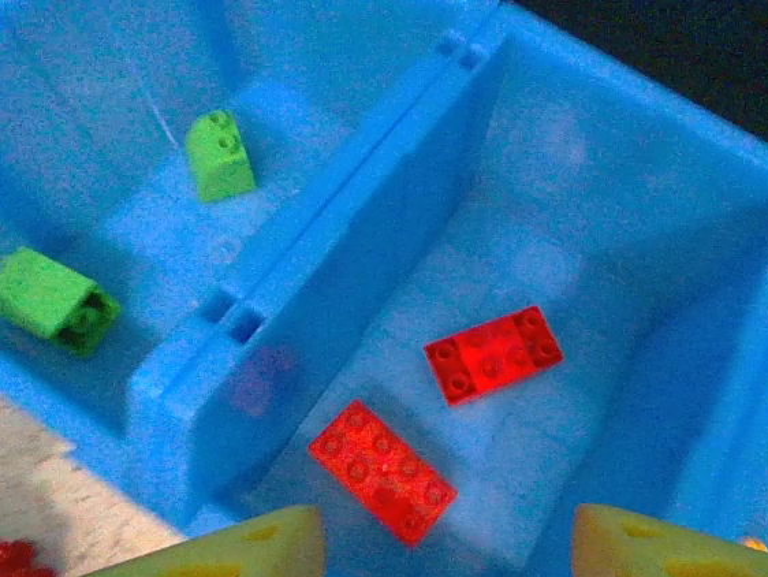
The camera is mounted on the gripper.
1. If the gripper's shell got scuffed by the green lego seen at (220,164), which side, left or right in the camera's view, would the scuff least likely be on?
right
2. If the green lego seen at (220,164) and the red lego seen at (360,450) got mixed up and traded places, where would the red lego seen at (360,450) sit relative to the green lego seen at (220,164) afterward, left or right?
left
